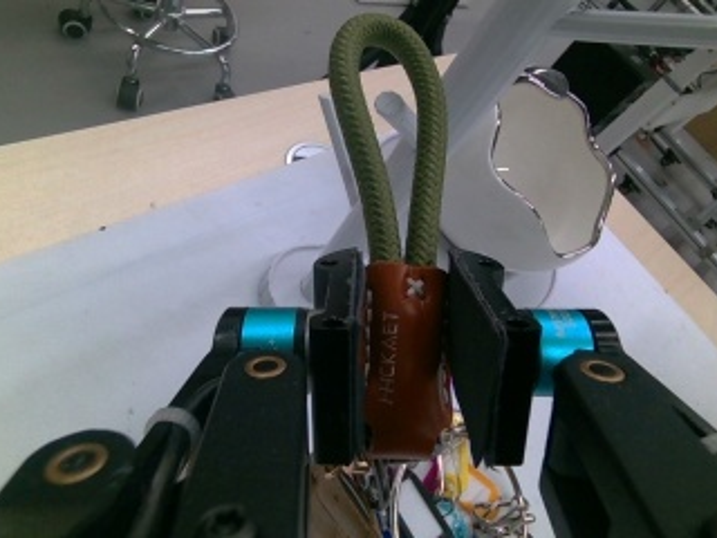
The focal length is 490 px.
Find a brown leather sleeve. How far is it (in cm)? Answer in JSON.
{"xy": [406, 375], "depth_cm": 9.3}
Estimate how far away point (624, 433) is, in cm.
5.7
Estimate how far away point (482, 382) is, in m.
0.08
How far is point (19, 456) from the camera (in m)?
0.19
